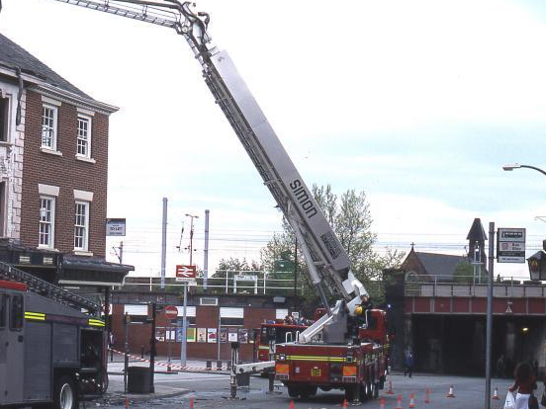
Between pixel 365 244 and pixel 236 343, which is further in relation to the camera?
pixel 365 244

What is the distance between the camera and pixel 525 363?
23.2 m

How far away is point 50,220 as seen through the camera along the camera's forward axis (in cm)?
3722

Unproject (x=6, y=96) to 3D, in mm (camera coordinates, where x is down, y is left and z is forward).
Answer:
(-3403, 8378, 35276)

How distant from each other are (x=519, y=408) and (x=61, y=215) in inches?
775

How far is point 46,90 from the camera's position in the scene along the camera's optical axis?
3674 centimetres

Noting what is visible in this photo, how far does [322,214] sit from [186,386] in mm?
9389

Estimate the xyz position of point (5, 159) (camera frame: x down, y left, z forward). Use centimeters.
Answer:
(-141, 839, 3513)

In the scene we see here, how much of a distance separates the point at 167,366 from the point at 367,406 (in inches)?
890

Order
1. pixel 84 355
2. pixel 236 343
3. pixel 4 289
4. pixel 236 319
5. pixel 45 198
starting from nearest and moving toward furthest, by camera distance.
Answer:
pixel 4 289 < pixel 84 355 < pixel 45 198 < pixel 236 343 < pixel 236 319

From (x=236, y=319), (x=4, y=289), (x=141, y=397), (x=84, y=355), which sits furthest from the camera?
(x=236, y=319)

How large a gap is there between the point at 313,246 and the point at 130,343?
38.1 metres

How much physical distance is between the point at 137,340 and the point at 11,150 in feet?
112

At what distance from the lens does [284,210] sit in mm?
31656

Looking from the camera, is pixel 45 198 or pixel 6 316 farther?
pixel 45 198

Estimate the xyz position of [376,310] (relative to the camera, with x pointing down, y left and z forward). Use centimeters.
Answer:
(382, -371, 4036)

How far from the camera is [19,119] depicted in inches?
1399

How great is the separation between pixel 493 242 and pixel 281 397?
64.5 feet

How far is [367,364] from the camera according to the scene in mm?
32817

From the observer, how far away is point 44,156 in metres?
36.9

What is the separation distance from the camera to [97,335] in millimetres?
25571

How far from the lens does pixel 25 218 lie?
3584 centimetres

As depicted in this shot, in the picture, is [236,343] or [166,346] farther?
[166,346]
